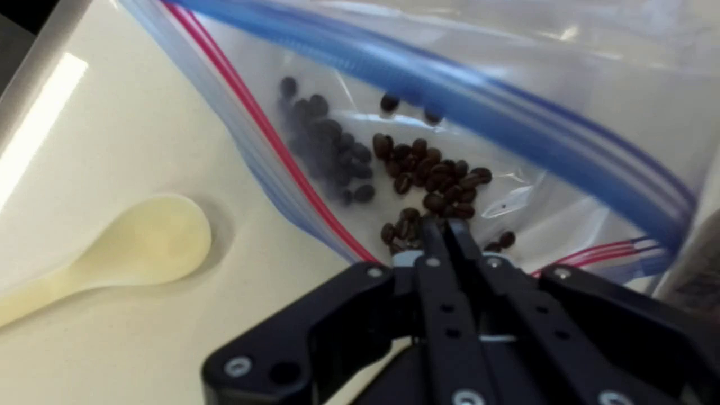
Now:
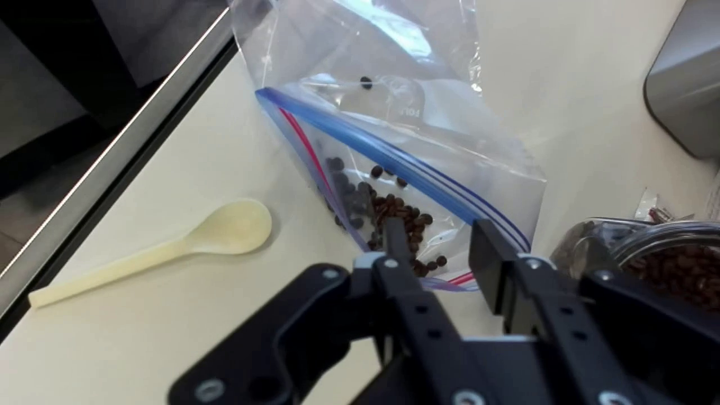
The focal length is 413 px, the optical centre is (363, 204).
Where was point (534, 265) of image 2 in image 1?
on the gripper
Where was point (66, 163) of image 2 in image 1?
hidden
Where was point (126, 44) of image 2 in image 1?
out of view
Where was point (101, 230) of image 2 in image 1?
out of view
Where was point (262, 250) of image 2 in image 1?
[207, 271]
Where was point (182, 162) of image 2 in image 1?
[59, 140]
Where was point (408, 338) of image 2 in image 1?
on the gripper
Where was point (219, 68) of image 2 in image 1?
out of view
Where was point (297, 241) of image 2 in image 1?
[262, 250]
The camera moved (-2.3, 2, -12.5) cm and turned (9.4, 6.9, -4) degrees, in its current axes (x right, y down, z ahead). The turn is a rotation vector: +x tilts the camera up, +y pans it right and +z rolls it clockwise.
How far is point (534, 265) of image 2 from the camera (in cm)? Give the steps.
Match in image 1: it moves with the camera, so can't triangulate
Depth by eye: about 12.6 cm
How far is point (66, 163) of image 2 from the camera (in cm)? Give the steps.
Match in image 1: hidden, so can't triangulate
Depth by eye: about 101.2 cm
